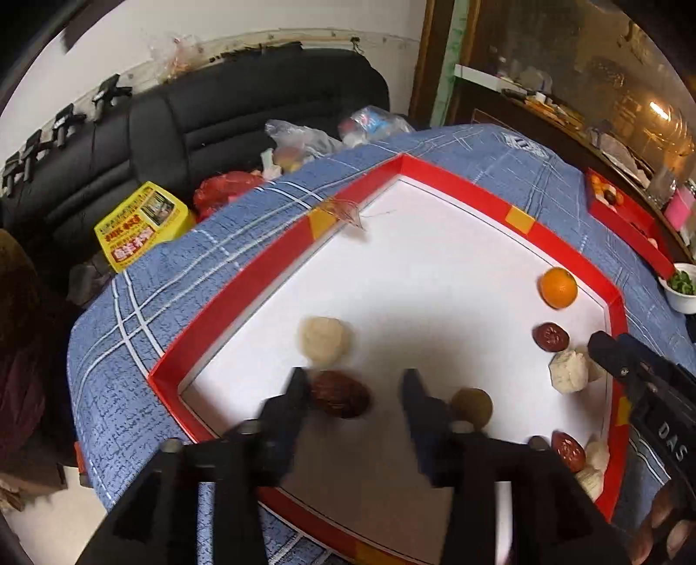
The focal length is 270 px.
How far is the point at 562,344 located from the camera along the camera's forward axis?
134mm

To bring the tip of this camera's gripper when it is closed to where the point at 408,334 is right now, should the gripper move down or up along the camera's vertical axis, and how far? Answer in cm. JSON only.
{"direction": "up", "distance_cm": 2.1}

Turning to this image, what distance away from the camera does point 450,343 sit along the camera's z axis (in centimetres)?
14.4

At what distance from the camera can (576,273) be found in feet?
0.61

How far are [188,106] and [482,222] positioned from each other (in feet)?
3.11

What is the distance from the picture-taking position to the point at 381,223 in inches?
7.66

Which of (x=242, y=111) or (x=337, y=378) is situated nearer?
(x=337, y=378)

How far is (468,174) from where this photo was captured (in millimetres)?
272

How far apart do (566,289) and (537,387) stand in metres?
0.08

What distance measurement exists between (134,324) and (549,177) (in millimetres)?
590

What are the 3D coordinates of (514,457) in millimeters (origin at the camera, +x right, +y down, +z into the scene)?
(48, 43, 58)

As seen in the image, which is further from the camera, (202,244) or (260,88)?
(260,88)

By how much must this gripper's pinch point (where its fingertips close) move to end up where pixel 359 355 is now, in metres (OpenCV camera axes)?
(0.005, -0.011, 0.006)

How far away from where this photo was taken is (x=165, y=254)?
0.15 meters

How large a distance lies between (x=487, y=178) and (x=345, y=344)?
292 mm

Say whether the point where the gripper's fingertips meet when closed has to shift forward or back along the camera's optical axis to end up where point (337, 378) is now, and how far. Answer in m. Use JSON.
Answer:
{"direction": "back", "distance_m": 0.020}

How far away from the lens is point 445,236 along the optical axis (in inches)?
7.69

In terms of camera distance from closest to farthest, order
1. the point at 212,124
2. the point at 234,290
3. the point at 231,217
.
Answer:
1. the point at 234,290
2. the point at 231,217
3. the point at 212,124

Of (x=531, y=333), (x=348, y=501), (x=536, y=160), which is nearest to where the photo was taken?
(x=348, y=501)

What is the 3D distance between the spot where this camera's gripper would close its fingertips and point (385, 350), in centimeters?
2.4

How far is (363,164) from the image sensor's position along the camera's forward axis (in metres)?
0.25

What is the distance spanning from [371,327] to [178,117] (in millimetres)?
956

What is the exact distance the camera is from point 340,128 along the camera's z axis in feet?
2.69

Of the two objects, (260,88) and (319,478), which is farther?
(260,88)

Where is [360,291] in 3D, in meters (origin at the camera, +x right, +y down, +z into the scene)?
(0.007, -0.010, 0.158)

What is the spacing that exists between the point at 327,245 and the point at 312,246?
0.01m

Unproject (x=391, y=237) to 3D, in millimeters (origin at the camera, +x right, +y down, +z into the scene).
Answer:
(30, -51, 187)
